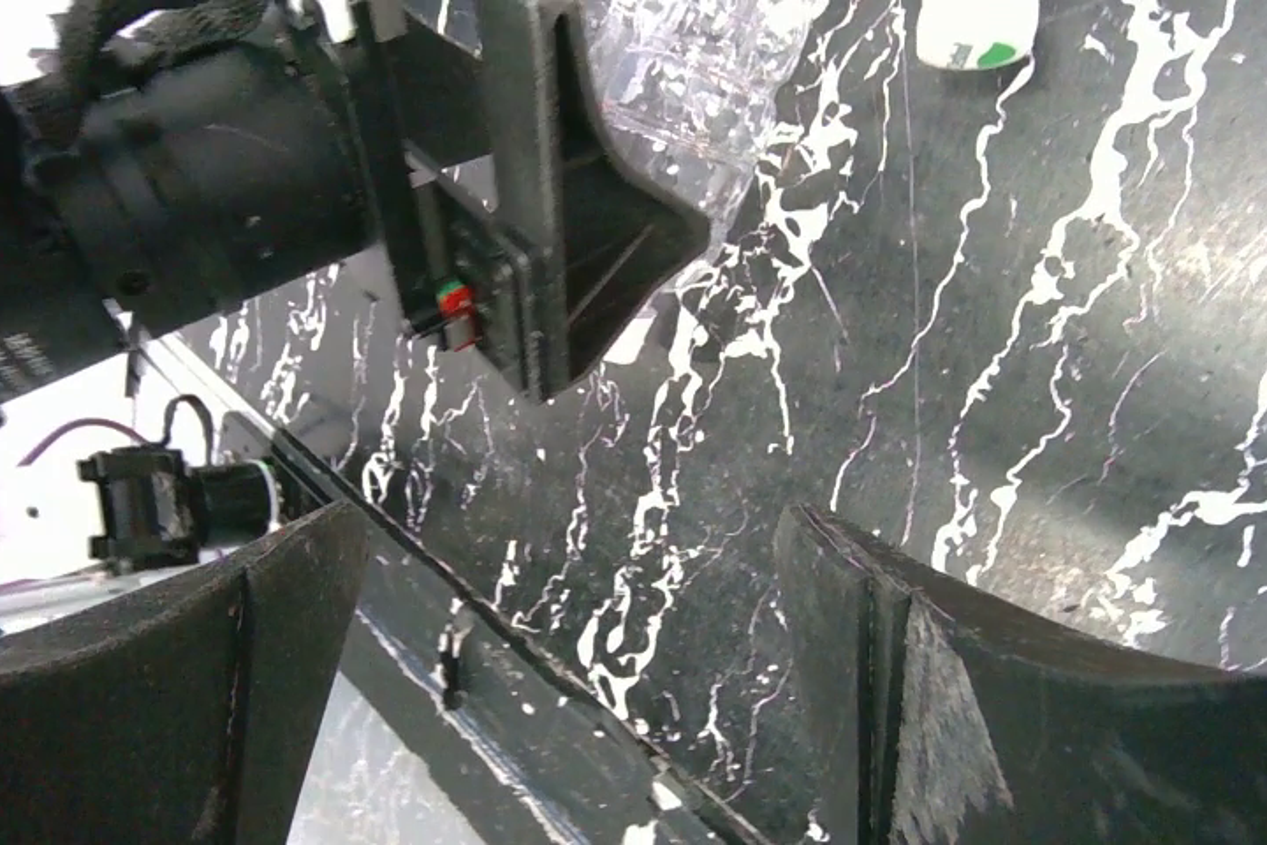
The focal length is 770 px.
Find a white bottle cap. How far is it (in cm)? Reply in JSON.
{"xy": [974, 34], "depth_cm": 21.9}
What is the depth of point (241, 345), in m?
0.557
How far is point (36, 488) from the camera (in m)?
0.426
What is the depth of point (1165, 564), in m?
0.227
